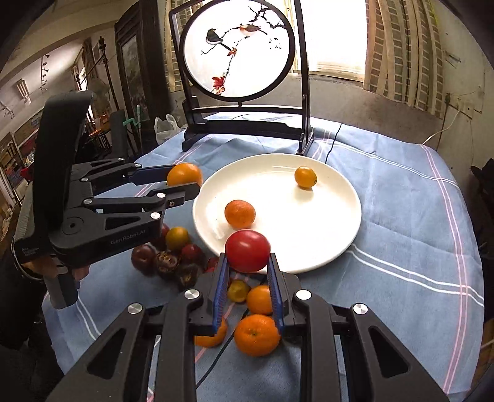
Which is the narrower of the two in the real world, the round red tomato seen at (247, 250) or the small yellow-orange kumquat seen at (305, 177)? The round red tomato.
To get the round red tomato seen at (247, 250) over to the round white ceramic plate seen at (324, 247), would it have to go right or left in the image? Right.
To put the dimpled mandarin seen at (240, 213) where the round white ceramic plate seen at (324, 247) is, should it go right or left in the photo? Right.
depth relative to the camera, the round red tomato seen at (247, 250) vs the small yellow-orange kumquat seen at (305, 177): farther or closer? Closer.
